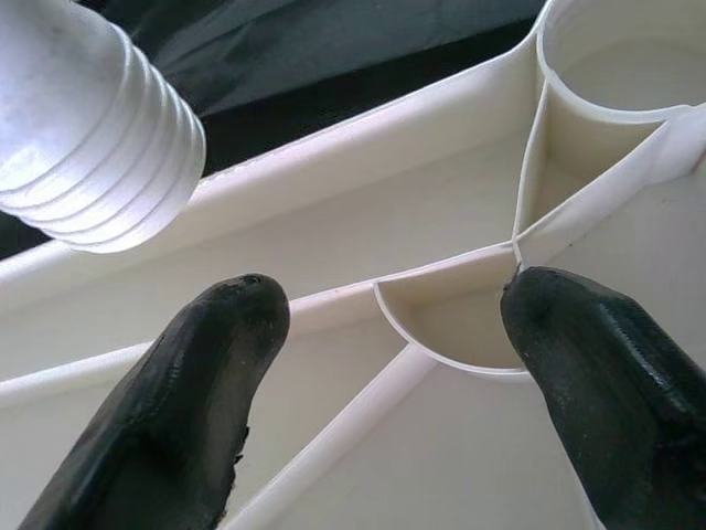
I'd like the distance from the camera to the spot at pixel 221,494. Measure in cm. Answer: 7.2 centimeters or so.
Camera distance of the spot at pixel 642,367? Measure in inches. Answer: The depth is 2.4 inches.
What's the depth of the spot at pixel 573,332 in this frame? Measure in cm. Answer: The depth is 7.5 centimeters.
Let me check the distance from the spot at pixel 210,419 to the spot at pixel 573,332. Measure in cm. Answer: The distance is about 6.0 centimeters.
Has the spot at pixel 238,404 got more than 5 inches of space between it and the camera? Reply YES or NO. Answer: NO
